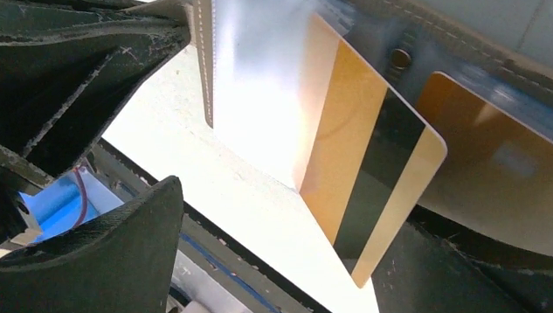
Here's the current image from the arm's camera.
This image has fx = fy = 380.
Prompt: If you measured straight from the spot at pixel (x=162, y=64) to the spot at pixel (x=187, y=219) with a ruler, what would you get? A rough figure will do.
Response: 9 inches

Prompt: Need to know the nearer one: the spot at pixel (x=474, y=207) or the spot at pixel (x=132, y=156).
Response: the spot at pixel (x=474, y=207)

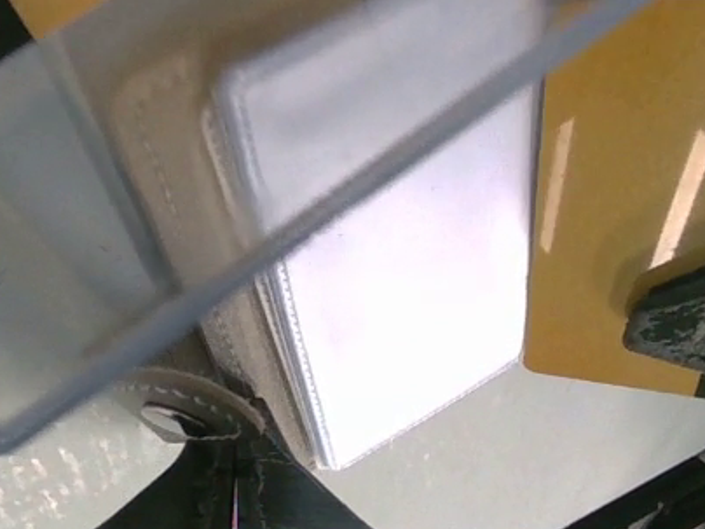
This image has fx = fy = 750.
Prompt: If you measured straight from the spot at pixel (x=466, y=364) to the spot at pixel (x=487, y=171) with a ruler, what would you get? A rough figure will do.
Response: 2 inches

Prompt: Need to know the nearer one: the spot at pixel (x=550, y=524) or the spot at pixel (x=423, y=301).
Response: the spot at pixel (x=423, y=301)

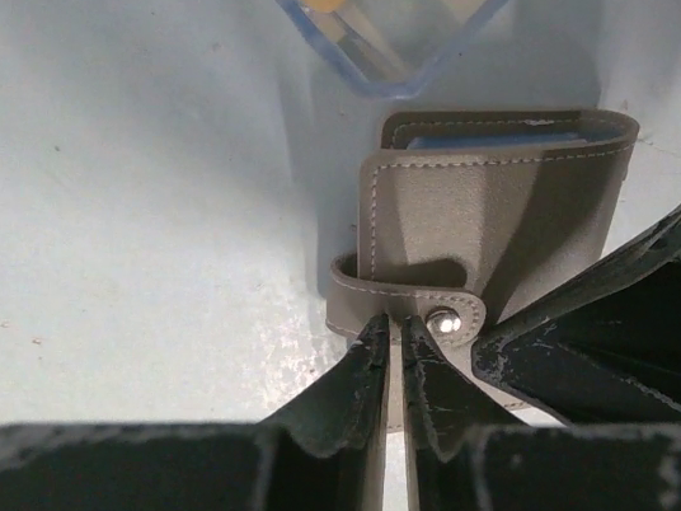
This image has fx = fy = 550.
Prompt: If you measured straight from the spot at pixel (x=95, y=355) to the spot at pixel (x=535, y=130) with a ruler, what would you get? A rough figure will do.
Response: 5 inches

Prompt: Need to know the nearer one: the spot at pixel (x=296, y=413) or the spot at pixel (x=535, y=130).
Response: the spot at pixel (x=296, y=413)

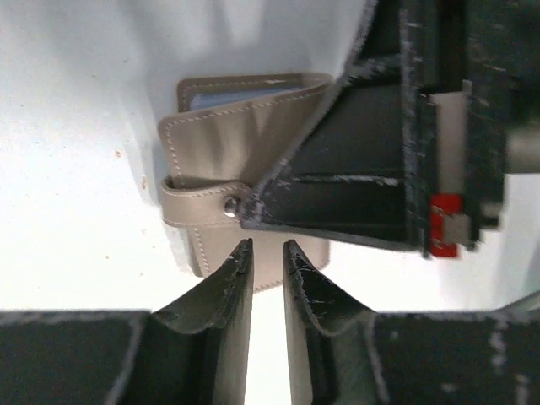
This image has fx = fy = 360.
Prompt: If you measured straight from the spot at pixel (x=514, y=128) to the spot at pixel (x=47, y=96) with a ruler, what would you get? A rough figure will do.
Response: 6 inches

Prompt: Need to know the nearer one: the spot at pixel (x=47, y=96) or the spot at pixel (x=421, y=274).
Response: the spot at pixel (x=47, y=96)

